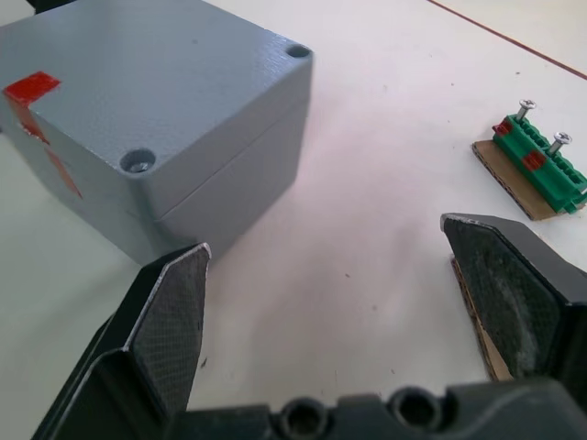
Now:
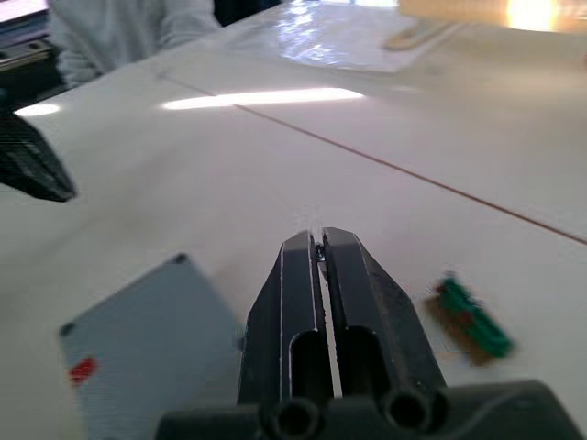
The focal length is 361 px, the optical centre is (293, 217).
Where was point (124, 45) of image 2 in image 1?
out of view
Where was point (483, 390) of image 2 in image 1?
on the gripper
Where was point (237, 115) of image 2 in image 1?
out of view
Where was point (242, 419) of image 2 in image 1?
on the gripper
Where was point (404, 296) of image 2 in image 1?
on the gripper
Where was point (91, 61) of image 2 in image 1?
out of view
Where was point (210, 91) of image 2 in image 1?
out of view
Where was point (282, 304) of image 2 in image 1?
on the gripper
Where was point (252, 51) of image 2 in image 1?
out of view
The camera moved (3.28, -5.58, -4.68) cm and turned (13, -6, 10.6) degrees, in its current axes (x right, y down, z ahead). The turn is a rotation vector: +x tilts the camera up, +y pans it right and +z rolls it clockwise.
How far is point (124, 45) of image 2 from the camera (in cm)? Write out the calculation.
Same point in image 1: out of view, so can't triangulate
Depth by eye ≈ 81.9 cm
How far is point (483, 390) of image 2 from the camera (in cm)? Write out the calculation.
Same point in image 1: it moves with the camera, so can't triangulate
Depth by eye ≈ 5.2 cm
